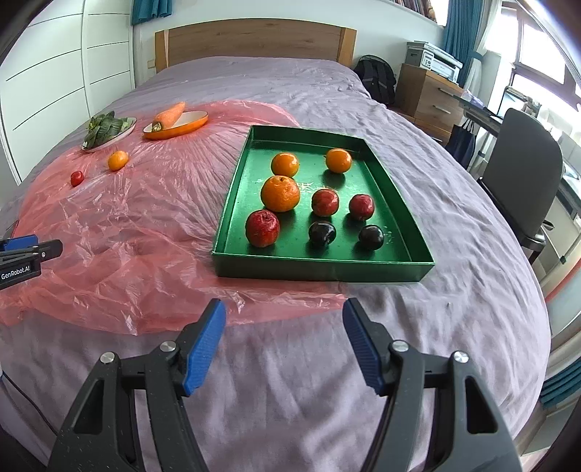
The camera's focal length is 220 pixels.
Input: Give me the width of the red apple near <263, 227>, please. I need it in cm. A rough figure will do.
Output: 3 cm
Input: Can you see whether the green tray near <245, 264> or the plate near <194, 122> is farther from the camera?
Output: the plate
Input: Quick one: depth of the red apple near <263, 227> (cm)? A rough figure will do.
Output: 21 cm
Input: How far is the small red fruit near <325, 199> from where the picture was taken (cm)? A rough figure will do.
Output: 25 cm
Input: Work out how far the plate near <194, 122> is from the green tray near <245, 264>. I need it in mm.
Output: 413 mm
